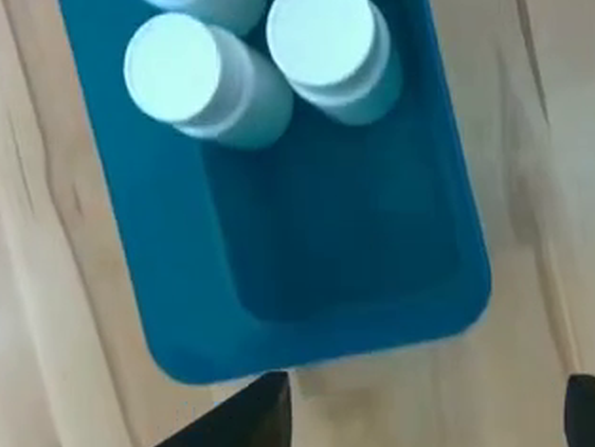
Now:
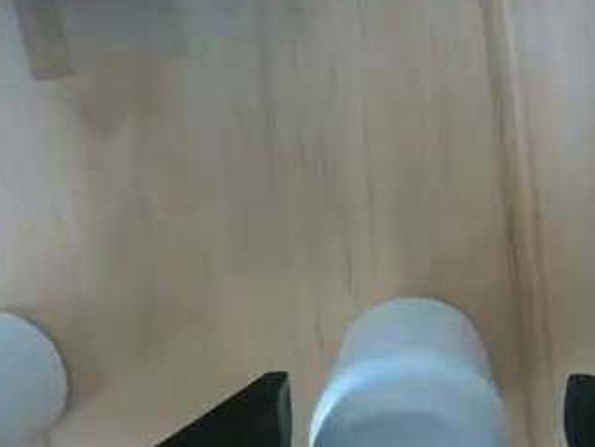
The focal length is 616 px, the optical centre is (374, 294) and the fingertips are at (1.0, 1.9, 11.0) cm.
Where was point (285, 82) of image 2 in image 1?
[449, 396]
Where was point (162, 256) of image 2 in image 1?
out of view
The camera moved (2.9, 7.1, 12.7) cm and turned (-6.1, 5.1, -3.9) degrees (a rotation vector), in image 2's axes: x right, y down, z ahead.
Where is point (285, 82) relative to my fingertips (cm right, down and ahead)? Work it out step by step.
Match in image 1: (449, 396)
Lens distortion: small
Corrected for the turn = (449, 396) rotated by (6.1, -5.1, 3.9) degrees = (388, 332)
Disparity in y = 332 - 82 = 250 px
Pixels from centre = 332 - 294 = 38 px
Depth = (focal length × move down - pixels from centre × move ahead) / disparity = (616 × 7.1 - 38 × 12.7) / 250 = (4373.6 - 482.6) / 250 = 3891 / 250 = 15.6 cm
Right of the camera = (x - centre x) × depth / focal length = (285 - 374) × 15.6 / 616 = -2.3 cm
Down from the camera = (y - centre y) × depth / focal length = (82 - 294) × 15.6 / 616 = -5.4 cm
Offset = (right, down, depth) - fingertips = (-2.3, -5.4, 15.6) - (1.0, 1.9, 11.0) = (-3.3, -7.3, 4.6) cm
If I closed now, would that point be between the fingertips? no
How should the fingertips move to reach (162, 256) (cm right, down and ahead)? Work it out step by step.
Match in image 1: out of view, so can't triangulate
Depth ≈ 16.8 cm
Right of the camera = (x - centre x) × depth / focal length = (162 - 374) × 16.8 / 616 = -5.8 cm
Down from the camera = (y - centre y) × depth / focal length = (256 - 294) × 16.8 / 616 = -1.0 cm
Offset = (right, down, depth) - fingertips = (-5.8, -1.0, 16.8) - (1.0, 1.9, 11.0) = (-6.8, -2.9, 5.8) cm
If I closed now, would that point be between the fingertips? no
